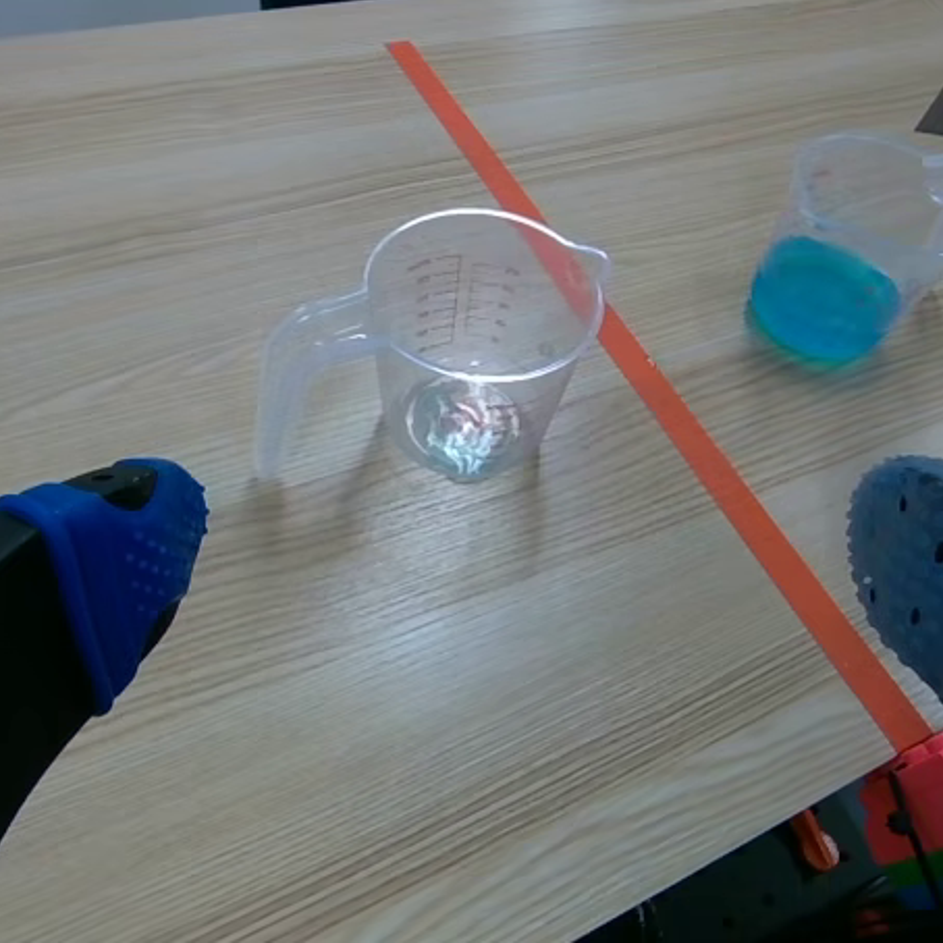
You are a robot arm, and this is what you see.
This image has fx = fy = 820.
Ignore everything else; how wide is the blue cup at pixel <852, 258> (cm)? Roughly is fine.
8 centimeters

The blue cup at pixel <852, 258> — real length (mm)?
113 millimeters

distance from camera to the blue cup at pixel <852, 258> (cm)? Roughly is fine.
38 centimeters

